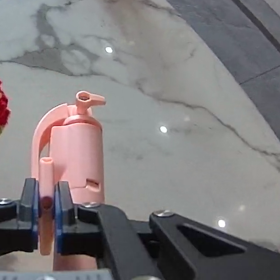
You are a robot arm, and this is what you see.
**Question:** What margin of depth does the spot at <275, 146> have over the spot at <42, 83>? Answer in a sentence.
**Answer:** From the viewpoint, the spot at <275, 146> is farther than the spot at <42, 83> by approximately 83 millimetres.

**Question:** Estimate the camera's range to the spot at <156, 107>. Answer in a sentence.
**Answer:** In this image, the depth of the spot at <156, 107> is roughly 484 millimetres.

**Question:** What is the true 3D distance from the spot at <42, 83> to the spot at <32, 126>? Answer in a sentence.
**Answer:** In the real scene, the spot at <42, 83> and the spot at <32, 126> are separated by 71 millimetres, point to point.

**Question:** Tell me the distance from the viewpoint to the spot at <278, 236>. Answer in a sentence.
**Answer:** Seen from the camera, the spot at <278, 236> lies at a depth of 445 millimetres.

**Question:** Distance from the spot at <189, 197> to the spot at <275, 146>? Answer in a sentence.
**Answer:** The spot at <189, 197> lies at a distance from the spot at <275, 146> of about 195 millimetres.

**Question:** What is the depth value of the spot at <189, 197>? Answer in a sentence.
**Answer:** The spot at <189, 197> sits 430 millimetres from the camera.

**Question:** Need to know if the spot at <32, 126> is further from the camera than the spot at <226, 102>. (yes/no)
**Answer:** no

